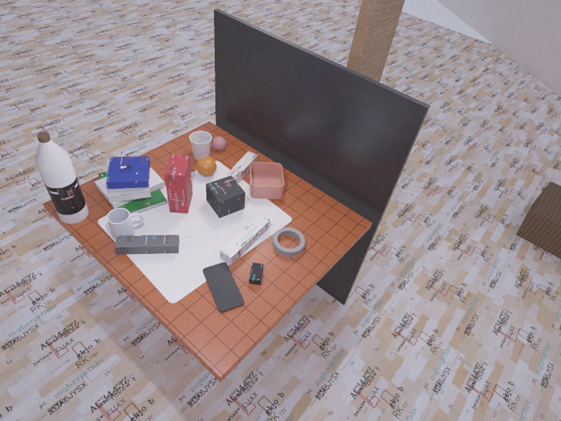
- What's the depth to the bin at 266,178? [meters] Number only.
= 1.5
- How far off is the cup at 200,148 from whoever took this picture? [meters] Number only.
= 1.5
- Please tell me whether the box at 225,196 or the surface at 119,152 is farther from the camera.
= surface at 119,152
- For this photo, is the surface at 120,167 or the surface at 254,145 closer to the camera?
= surface at 120,167
